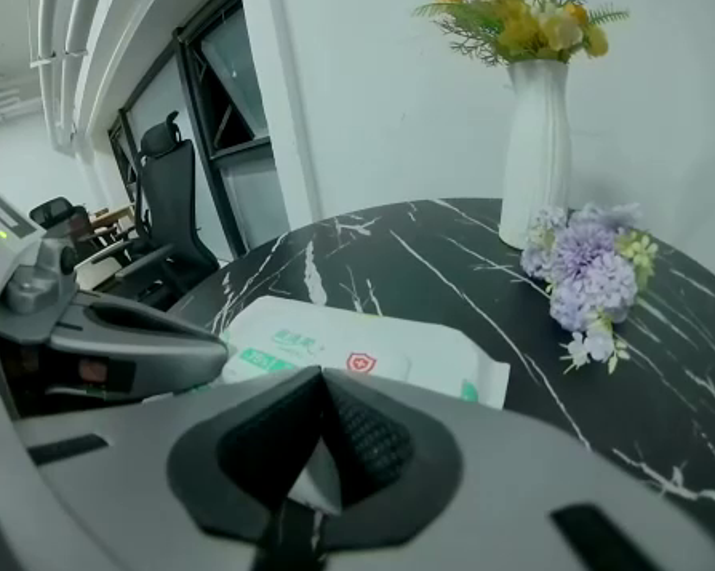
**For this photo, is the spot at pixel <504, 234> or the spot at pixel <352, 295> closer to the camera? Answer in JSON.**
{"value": "spot at pixel <352, 295>"}

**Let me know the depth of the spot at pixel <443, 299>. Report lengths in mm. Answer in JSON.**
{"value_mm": 247}

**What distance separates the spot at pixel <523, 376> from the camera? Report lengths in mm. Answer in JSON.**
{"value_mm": 162}

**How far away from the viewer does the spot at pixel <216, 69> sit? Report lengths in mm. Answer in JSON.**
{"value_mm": 972}

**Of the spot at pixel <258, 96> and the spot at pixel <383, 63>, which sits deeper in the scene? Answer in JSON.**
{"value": "spot at pixel <258, 96>"}

